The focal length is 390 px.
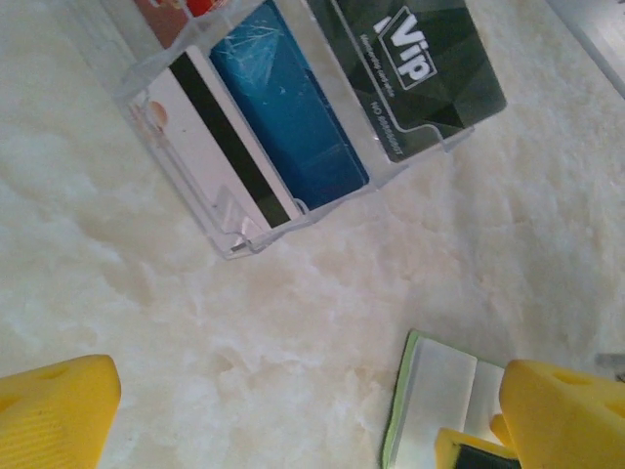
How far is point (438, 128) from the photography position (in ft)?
0.557

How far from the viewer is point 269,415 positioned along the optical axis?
8.56 inches

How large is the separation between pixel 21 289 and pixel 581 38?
608 millimetres

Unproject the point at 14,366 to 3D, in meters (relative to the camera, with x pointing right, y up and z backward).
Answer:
(-0.122, -0.054, -0.159)

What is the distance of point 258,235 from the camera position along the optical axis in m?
0.193

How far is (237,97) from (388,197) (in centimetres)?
14.1

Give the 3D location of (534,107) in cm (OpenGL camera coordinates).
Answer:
(23.4, 13.3, -38.9)

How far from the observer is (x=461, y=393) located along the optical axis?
0.289m

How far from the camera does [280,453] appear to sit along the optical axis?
0.219m

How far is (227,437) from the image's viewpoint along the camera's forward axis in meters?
0.204

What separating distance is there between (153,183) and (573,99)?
472mm

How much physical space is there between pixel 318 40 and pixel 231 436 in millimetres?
201

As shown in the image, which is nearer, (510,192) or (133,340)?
(133,340)

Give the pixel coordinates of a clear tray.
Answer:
(235, 239)

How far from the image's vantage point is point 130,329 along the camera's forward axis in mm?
183

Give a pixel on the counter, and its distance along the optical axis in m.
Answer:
(194, 332), 0.199 m

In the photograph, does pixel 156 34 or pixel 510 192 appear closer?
pixel 156 34

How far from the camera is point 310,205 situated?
182 mm

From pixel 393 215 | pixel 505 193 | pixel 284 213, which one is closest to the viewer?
pixel 284 213
